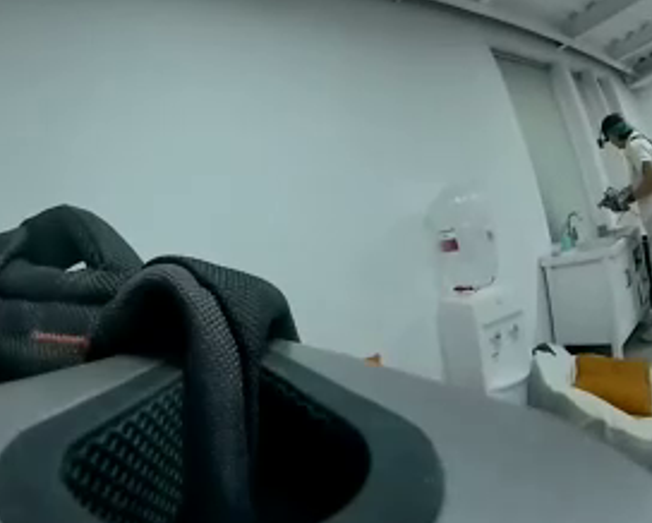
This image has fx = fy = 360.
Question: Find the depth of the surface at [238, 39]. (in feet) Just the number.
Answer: 4.9

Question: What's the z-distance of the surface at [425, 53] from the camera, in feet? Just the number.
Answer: 7.2

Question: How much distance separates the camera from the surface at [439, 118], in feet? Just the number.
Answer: 7.1

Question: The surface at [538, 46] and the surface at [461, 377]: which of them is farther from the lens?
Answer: surface at [538, 46]

